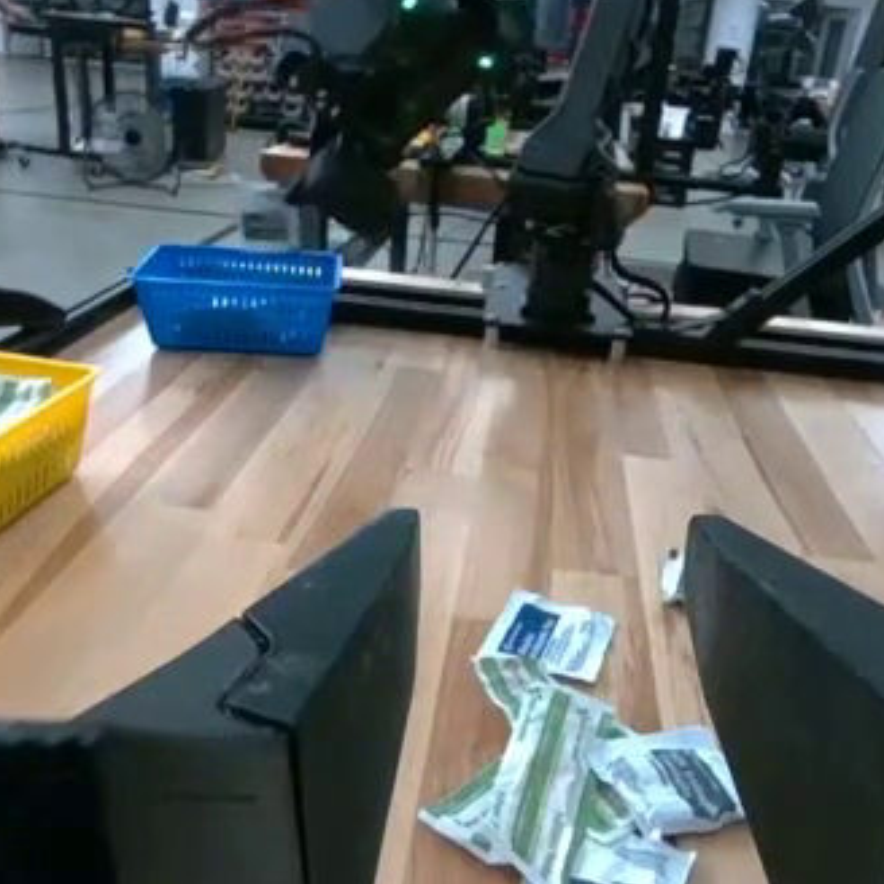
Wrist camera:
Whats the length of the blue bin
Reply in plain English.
Around 144 mm long.
